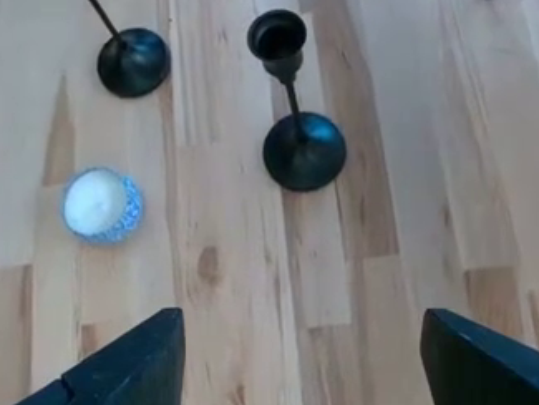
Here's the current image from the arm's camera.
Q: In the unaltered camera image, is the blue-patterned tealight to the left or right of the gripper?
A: left
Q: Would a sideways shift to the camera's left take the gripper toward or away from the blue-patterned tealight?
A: toward
